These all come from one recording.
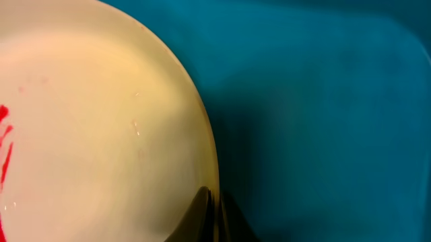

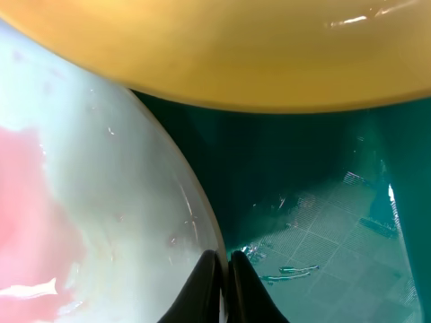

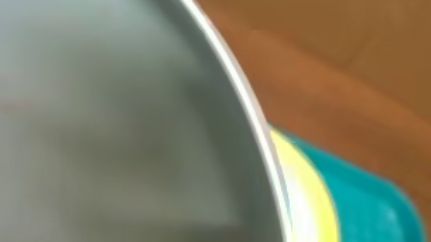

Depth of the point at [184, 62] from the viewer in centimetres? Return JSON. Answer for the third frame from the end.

{"answer_cm": 10.9}

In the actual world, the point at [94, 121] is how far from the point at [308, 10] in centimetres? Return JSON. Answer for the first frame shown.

{"answer_cm": 12.2}

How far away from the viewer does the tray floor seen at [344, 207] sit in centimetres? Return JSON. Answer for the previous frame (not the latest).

{"answer_cm": 9.9}

